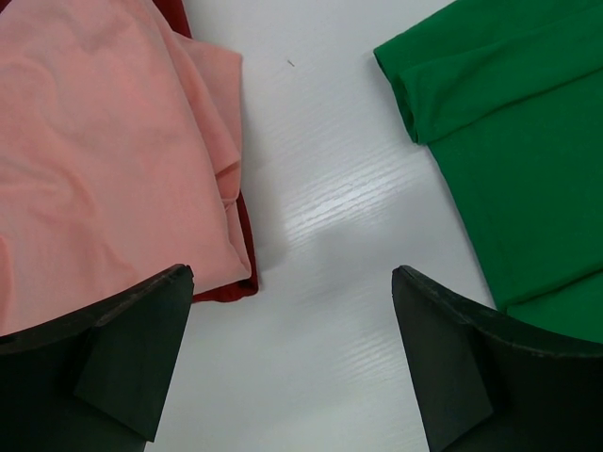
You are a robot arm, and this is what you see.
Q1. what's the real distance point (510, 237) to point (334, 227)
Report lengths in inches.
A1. Best guess: 4.3 inches.

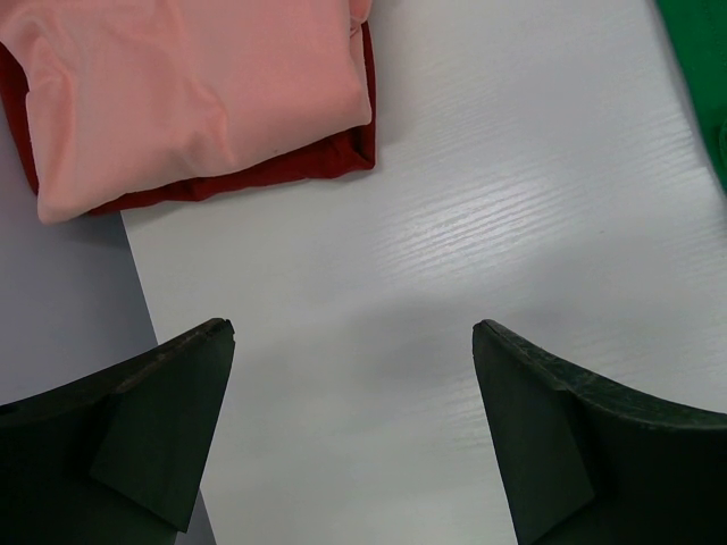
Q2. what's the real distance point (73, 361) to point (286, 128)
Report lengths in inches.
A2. Best guess: 8.5 inches.

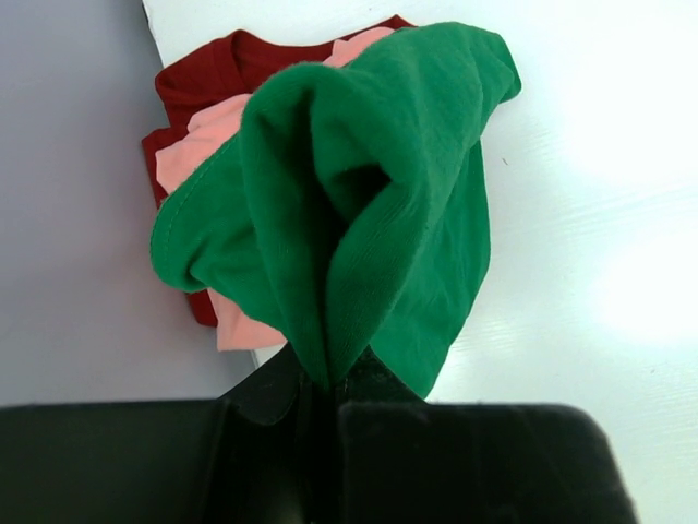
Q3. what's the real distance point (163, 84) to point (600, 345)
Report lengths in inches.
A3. Best guess: 18.1 inches.

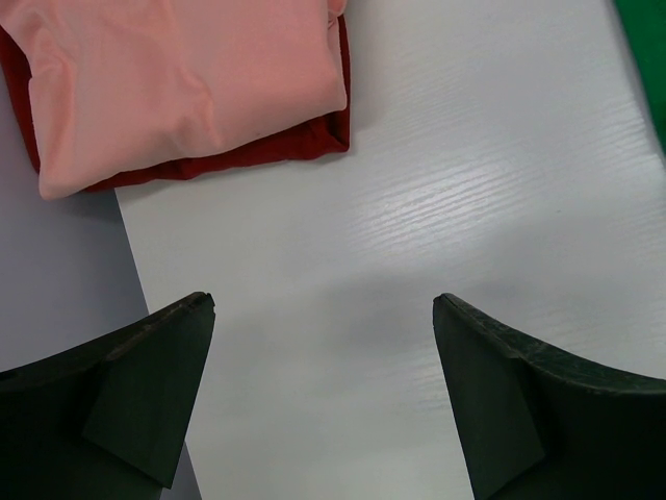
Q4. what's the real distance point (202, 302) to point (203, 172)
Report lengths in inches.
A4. Best guess: 5.8 inches.

